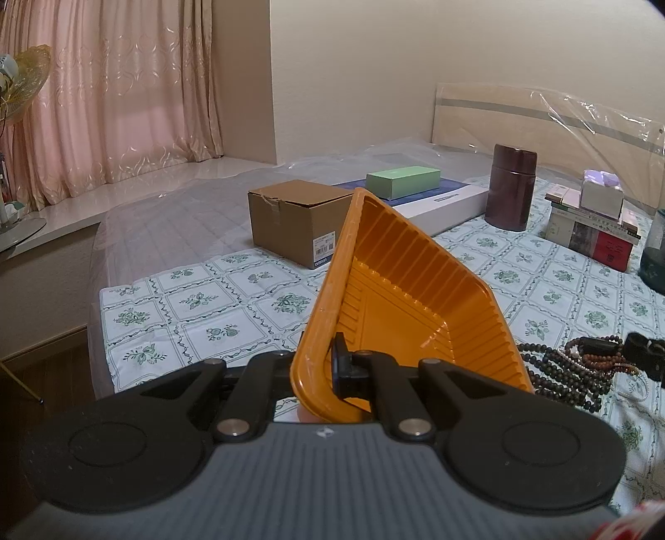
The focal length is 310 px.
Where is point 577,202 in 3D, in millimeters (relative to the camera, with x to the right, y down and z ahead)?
(547, -132, 493)

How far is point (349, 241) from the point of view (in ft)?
0.695

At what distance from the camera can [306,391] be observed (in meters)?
0.097

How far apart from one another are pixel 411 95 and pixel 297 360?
6.445 feet

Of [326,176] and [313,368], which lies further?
[326,176]

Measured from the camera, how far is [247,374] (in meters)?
0.085

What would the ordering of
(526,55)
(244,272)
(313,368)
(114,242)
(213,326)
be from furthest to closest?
(526,55) → (114,242) → (244,272) → (213,326) → (313,368)

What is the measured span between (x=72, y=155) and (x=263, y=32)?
46.57 inches

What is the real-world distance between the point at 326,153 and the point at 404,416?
147.4 centimetres

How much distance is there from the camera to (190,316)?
36.4 cm

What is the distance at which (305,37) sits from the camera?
113.0cm

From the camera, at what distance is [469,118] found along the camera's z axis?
5.492ft

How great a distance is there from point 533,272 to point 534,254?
86 mm

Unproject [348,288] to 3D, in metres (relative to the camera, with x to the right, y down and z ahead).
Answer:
(0.023, 0.024, 0.289)

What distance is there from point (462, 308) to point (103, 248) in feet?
2.382

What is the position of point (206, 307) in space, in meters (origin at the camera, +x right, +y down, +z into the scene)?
(-0.154, 0.058, 0.384)

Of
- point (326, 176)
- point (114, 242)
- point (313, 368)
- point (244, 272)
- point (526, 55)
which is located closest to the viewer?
point (313, 368)

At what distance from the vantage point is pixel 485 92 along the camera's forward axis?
1517 mm

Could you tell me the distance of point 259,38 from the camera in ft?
3.582

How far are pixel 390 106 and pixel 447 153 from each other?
417 millimetres

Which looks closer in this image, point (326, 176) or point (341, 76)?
point (326, 176)

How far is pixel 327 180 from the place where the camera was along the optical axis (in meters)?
0.963

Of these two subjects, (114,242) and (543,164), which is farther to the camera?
(543,164)
